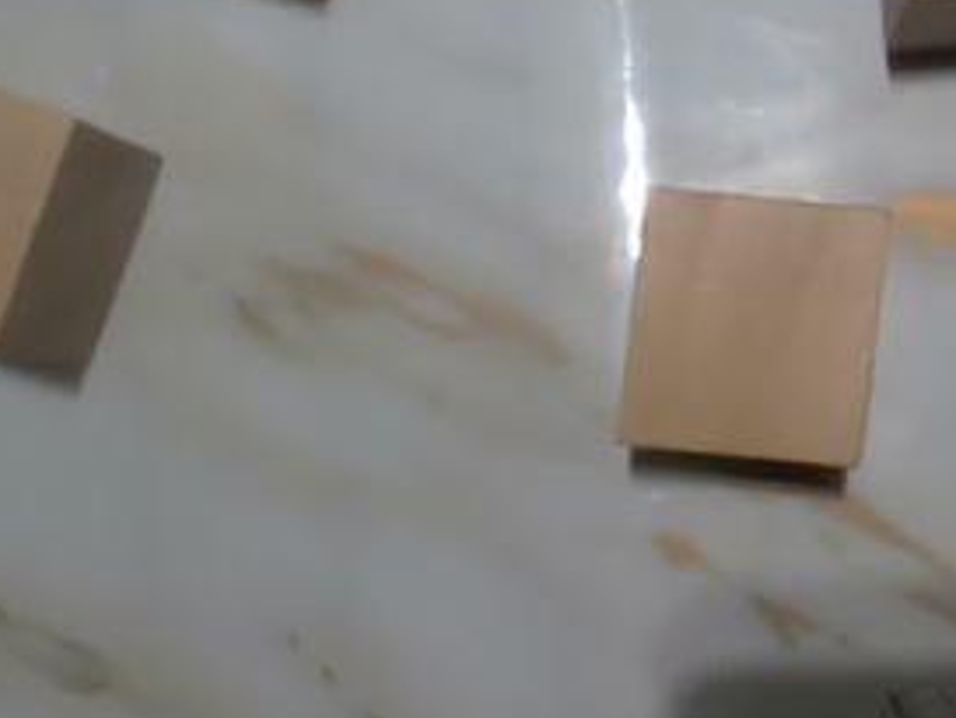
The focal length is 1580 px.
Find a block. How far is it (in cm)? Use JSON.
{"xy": [758, 267], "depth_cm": 29.9}
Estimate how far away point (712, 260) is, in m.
0.30
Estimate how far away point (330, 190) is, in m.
0.35
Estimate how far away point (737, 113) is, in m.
0.35
